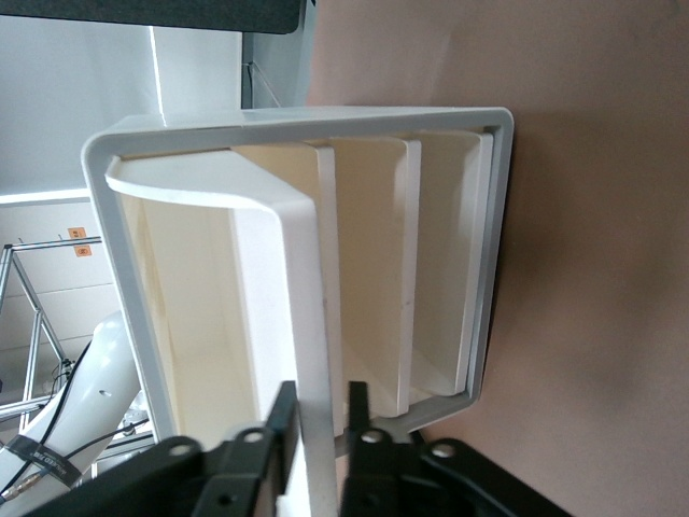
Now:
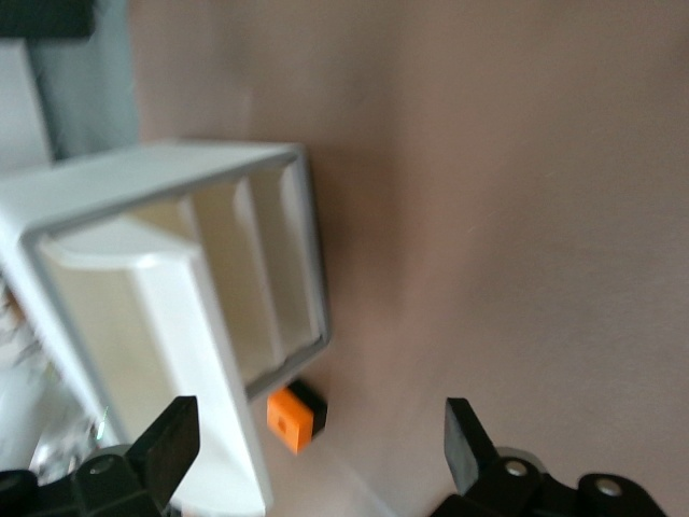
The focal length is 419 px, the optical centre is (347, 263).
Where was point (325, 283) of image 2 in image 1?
[493, 317]
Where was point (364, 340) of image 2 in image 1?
[534, 417]
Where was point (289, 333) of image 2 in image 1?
[422, 369]
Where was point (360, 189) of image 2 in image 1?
[601, 182]
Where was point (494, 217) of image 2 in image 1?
out of view
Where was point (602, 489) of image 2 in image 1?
on the gripper
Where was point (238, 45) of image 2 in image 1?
out of view
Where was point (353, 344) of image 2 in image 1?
[514, 415]
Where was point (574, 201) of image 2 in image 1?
out of view
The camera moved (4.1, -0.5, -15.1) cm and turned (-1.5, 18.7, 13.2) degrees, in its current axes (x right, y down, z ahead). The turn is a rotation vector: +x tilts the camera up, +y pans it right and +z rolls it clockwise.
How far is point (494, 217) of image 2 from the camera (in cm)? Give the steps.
Match in image 1: out of view, so can't triangulate
Depth ≈ 35.9 cm
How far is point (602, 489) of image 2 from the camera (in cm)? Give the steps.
Match in image 1: it moves with the camera, so can't triangulate
Depth ≈ 9.4 cm
